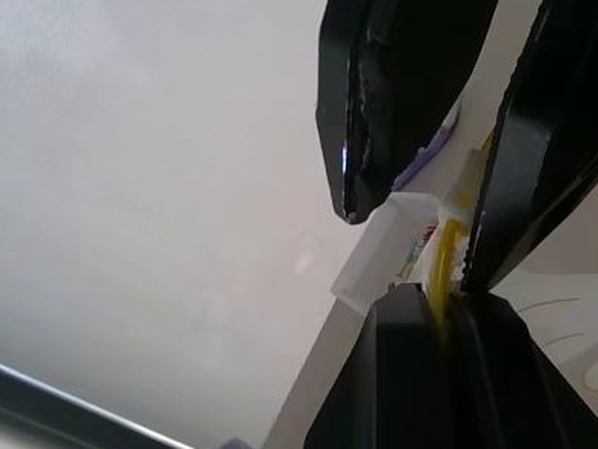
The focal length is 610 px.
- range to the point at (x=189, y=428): 35.0 in
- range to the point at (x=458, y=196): 3.4 in
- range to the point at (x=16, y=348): 33.3 in
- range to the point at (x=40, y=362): 33.5 in
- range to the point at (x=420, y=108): 4.0 in
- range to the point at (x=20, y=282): 32.7 in
